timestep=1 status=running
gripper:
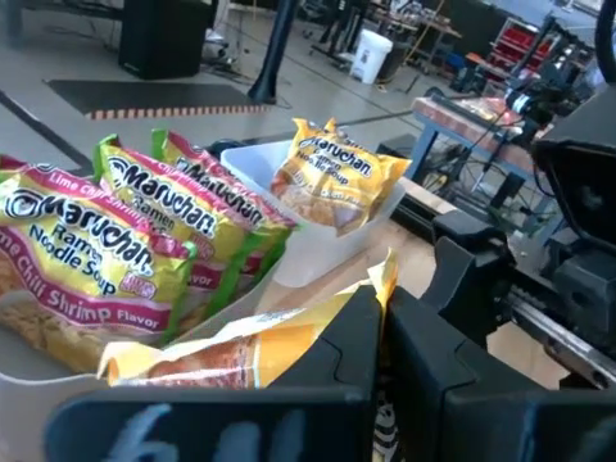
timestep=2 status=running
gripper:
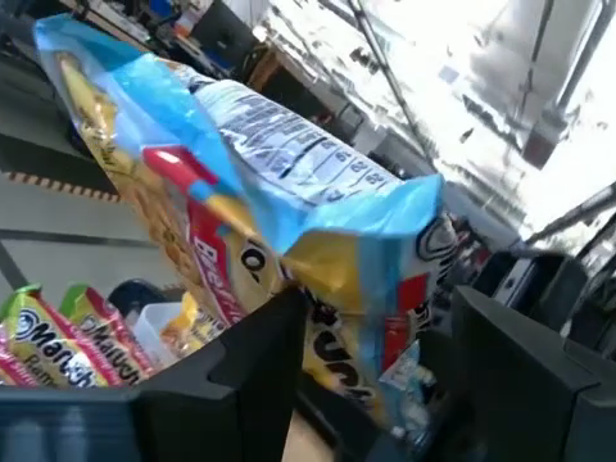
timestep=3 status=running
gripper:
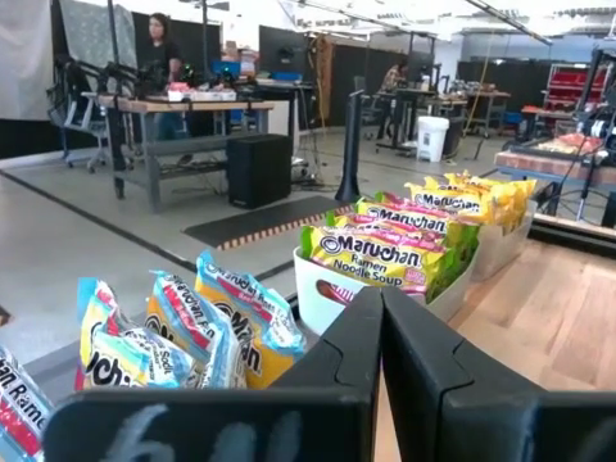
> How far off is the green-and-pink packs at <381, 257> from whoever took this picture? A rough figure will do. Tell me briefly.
About 369 millimetres.
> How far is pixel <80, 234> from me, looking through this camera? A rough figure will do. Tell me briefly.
It's about 2973 millimetres away.
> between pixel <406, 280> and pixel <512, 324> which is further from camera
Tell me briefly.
I'd go with pixel <512, 324>.
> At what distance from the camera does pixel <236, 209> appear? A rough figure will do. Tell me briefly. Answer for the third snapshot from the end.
About 299 millimetres from the camera.
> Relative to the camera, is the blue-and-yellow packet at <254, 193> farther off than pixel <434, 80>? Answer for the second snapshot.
no
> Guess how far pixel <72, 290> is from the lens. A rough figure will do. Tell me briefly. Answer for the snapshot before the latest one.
Maybe 346 millimetres.
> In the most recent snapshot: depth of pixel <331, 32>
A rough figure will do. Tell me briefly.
I'd say 5283 millimetres.
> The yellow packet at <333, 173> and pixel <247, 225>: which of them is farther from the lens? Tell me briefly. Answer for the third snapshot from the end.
the yellow packet at <333, 173>
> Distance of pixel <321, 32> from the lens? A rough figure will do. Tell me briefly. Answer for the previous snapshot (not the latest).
Approximately 5047 millimetres.
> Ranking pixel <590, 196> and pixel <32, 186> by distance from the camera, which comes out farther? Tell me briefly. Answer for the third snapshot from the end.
Pixel <32, 186> is more distant.
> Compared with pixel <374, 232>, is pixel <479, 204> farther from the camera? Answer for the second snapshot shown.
yes
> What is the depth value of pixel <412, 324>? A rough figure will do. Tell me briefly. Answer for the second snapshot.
Estimated at 104 millimetres.
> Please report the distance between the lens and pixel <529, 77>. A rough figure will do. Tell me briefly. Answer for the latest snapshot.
Its depth is about 4920 millimetres.
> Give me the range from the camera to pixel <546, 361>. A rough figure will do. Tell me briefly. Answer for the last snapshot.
Pixel <546, 361> sits about 381 millimetres away.
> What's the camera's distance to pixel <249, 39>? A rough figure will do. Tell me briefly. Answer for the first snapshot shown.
4703 millimetres.
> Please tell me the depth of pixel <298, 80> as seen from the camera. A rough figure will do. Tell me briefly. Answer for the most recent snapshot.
Its depth is about 4539 millimetres.
